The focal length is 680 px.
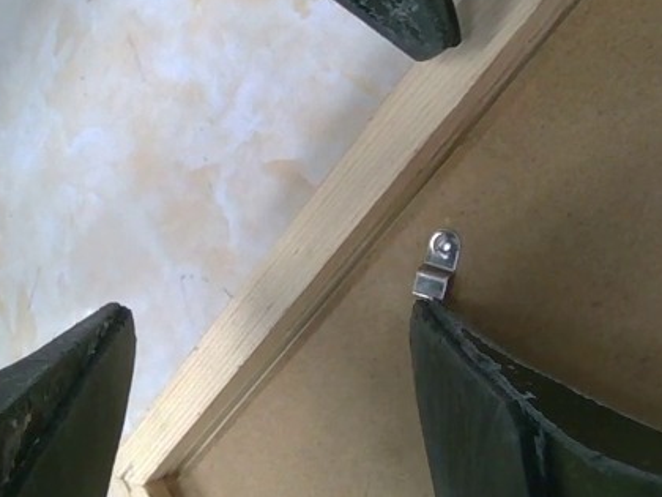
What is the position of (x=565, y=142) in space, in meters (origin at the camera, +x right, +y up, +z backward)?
(0.046, 0.021, -0.137)

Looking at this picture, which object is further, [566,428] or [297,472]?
[297,472]

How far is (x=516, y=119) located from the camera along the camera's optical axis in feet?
0.47

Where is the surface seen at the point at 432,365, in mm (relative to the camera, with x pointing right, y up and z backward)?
(19, -22, -133)

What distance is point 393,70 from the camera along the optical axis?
0.17m

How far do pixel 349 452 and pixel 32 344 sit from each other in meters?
0.16

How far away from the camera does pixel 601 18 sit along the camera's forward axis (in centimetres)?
13.2

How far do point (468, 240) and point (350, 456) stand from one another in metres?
0.06

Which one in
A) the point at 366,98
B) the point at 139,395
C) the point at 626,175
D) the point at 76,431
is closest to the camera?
the point at 76,431

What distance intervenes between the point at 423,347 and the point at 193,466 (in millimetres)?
92

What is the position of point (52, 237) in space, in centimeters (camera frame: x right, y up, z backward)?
(-10.8, 0.4, -25.8)

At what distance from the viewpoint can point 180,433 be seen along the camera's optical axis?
7.39 inches

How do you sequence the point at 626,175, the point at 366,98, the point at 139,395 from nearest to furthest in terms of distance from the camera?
the point at 626,175 < the point at 366,98 < the point at 139,395

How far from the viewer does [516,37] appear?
5.29 inches

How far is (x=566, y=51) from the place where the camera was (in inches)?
5.36

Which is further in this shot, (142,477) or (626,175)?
(142,477)

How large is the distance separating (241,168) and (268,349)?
0.186ft

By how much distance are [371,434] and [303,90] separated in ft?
0.30

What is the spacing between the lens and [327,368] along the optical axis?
0.559 feet

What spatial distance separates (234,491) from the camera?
7.44 inches

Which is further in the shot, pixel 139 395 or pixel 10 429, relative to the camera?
pixel 139 395

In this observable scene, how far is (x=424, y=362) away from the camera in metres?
0.14

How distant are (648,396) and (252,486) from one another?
104 millimetres
